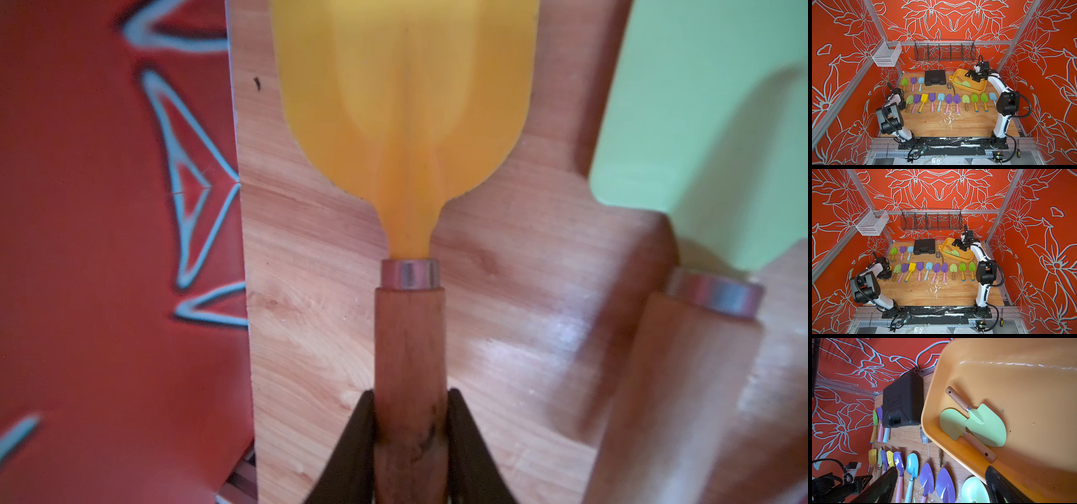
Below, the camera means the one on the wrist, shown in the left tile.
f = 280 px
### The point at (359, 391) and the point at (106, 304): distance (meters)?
0.127 meters.

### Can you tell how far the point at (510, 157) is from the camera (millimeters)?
91 millimeters.

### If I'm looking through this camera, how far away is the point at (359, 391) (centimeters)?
14.6 centimeters.

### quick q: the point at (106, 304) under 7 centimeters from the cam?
No.

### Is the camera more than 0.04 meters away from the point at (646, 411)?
Yes.

